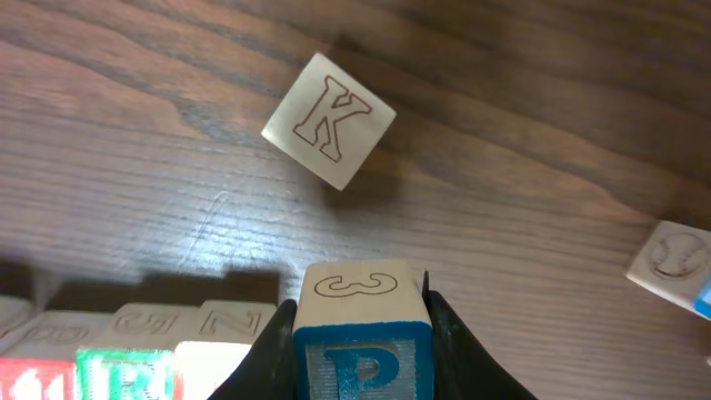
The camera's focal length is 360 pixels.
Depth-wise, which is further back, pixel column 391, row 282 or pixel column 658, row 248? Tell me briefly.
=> Pixel column 658, row 248, by depth.
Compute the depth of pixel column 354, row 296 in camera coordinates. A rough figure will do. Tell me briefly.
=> Roughly 9 cm from the viewpoint.
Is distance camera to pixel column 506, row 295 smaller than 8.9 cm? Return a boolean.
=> false
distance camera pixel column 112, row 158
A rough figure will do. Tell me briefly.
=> Roughly 13 cm from the viewpoint.
